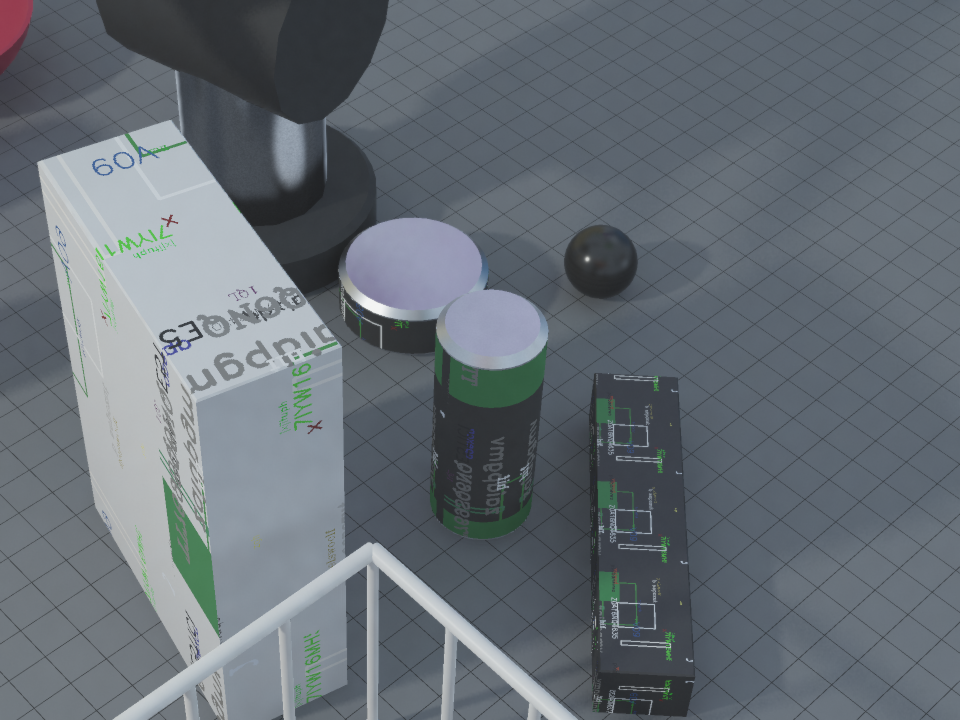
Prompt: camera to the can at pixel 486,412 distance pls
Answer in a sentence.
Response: The scene depth at the can at pixel 486,412 is 86.3 cm.

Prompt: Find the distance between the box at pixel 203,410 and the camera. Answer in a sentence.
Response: From where the picture was taken, the box at pixel 203,410 is about 68.8 cm away.

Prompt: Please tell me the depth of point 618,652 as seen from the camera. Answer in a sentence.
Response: The camera sees point 618,652 at a depth of 85.0 cm.

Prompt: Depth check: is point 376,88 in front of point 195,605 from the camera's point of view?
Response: No

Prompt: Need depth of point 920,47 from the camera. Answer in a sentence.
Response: Point 920,47 is at a depth of 125.5 cm.

